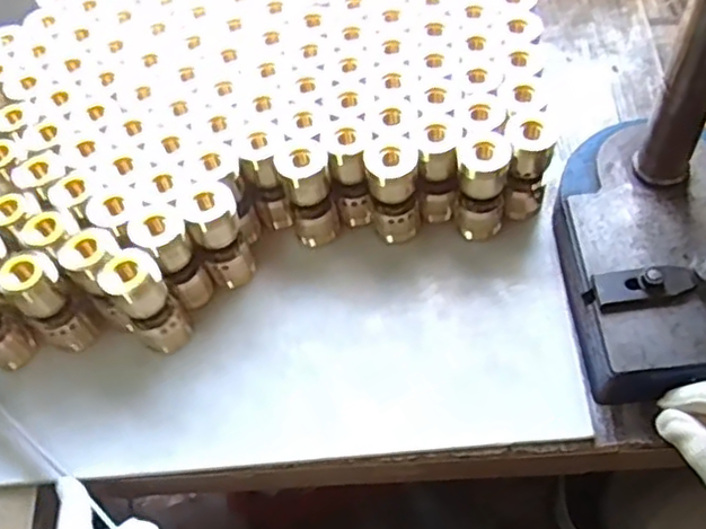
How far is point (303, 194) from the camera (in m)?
0.59
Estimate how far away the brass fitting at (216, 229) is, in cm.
58.9
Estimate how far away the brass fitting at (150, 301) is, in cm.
56.1
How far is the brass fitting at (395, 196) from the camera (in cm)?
60.1
